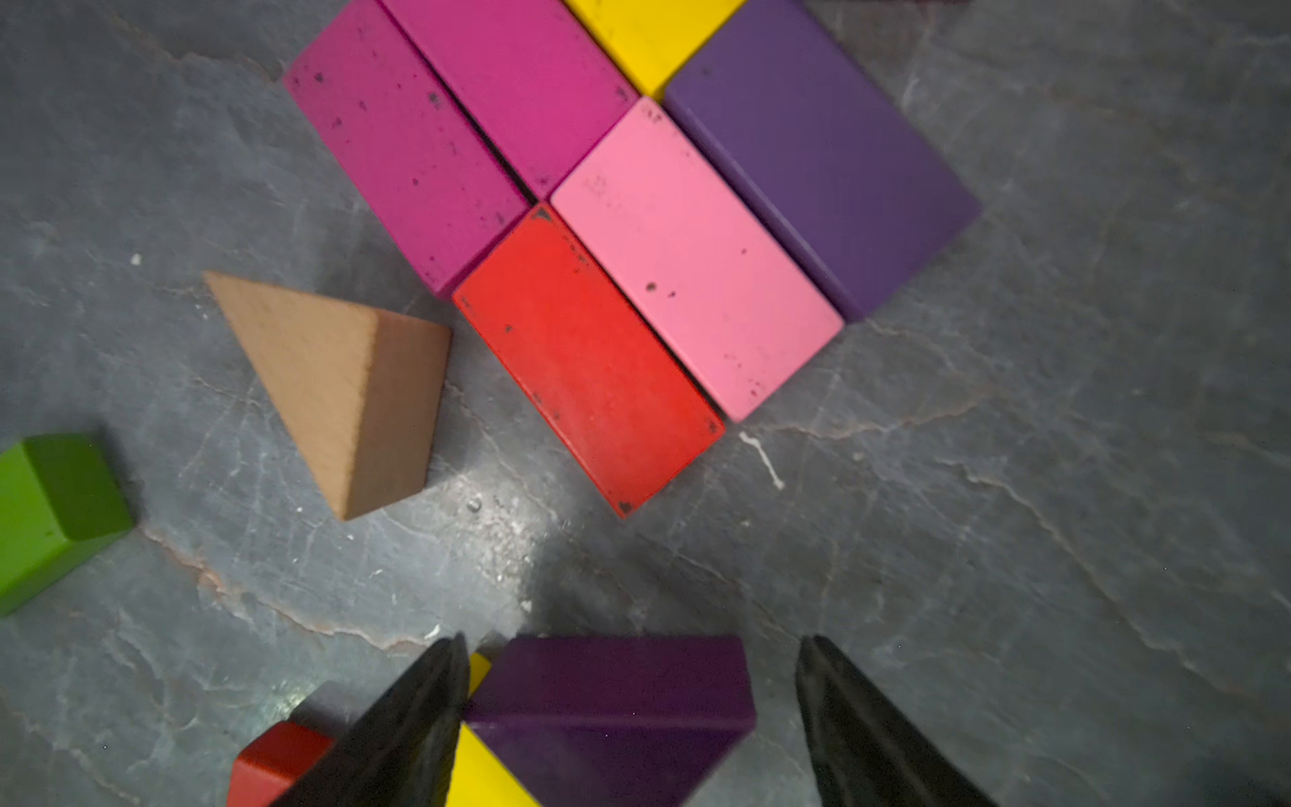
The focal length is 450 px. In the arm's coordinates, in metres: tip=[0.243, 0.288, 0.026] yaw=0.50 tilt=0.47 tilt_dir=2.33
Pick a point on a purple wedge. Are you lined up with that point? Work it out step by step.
Purple wedge: pixel (614, 699)
Going straight down, the gripper lands at: (635, 659)
Error right in the image ~ -0.003 m
Error up in the image ~ -0.004 m
Image right, in the arm's axes = (cos(yaw), sin(yaw)) = (cos(0.50), sin(0.50)) = (0.878, 0.479)
Image up, in the arm's axes = (-sin(yaw), cos(yaw)) = (-0.479, 0.878)
Move = error right * image right + error up * image up = -0.003 * (0.878, 0.479) + (-0.004) * (-0.479, 0.878) = (-0.001, -0.005) m
Target = tip + move = (0.243, 0.288) + (-0.001, -0.005) = (0.242, 0.283) m
Distance to move = sqrt((-0.001)**2 + (-0.005)**2) = 0.005 m
Lined up (within 0.02 m)? 0.005 < 0.02, so yes
